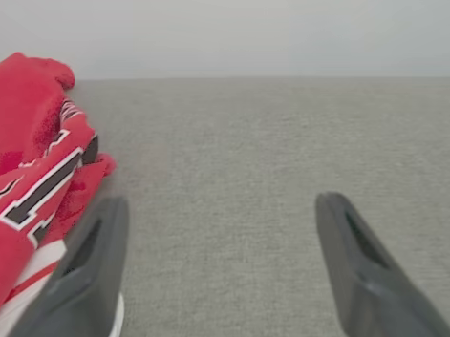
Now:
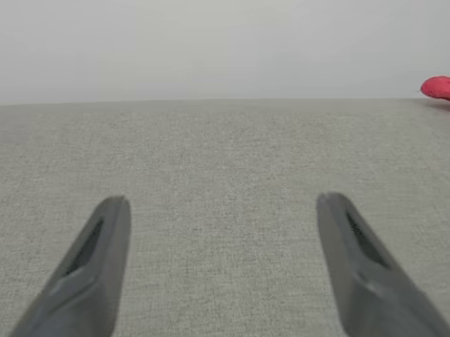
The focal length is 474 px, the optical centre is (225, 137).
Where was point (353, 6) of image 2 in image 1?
out of view
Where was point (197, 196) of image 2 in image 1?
[219, 178]
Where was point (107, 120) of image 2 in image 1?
[130, 98]
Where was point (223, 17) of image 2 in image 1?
out of view
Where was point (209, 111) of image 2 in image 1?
[236, 88]
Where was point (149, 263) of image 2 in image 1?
[165, 249]
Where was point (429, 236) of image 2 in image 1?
out of view
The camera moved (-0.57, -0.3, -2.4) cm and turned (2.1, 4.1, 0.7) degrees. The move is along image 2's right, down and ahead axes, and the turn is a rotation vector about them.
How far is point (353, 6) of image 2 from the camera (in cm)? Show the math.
In image 1: out of view, so can't triangulate
Depth ≈ 60.1 cm
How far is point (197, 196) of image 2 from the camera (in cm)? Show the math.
In image 1: (219, 178)
Lens distortion: small
With the camera's turn undone = (219, 178) rotated by (-2.1, -4.1, -0.7) degrees = (186, 196)
Parallax in x = 186 - 197 = -11 px
Pixels from centre = 186 - 225 = -39 px
Depth = (focal length * move right - pixels from centre * move ahead) / parallax = (474 * (-0.57) - (-39) * (-2.4)) / (-11) = (-270.18 - 93.6) / (-11) = -363.78 / (-11) = 33.1 cm
